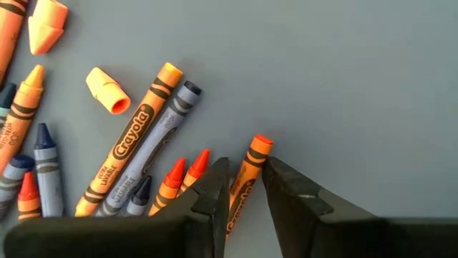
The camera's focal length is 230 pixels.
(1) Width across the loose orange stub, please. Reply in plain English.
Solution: It's about 1.1 cm across.
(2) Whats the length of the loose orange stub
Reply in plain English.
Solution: It comes to about 2.2 cm.
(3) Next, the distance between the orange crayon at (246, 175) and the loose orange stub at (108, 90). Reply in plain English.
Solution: Approximately 7.0 cm.
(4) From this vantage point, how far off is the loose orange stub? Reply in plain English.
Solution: Roughly 9.9 cm.
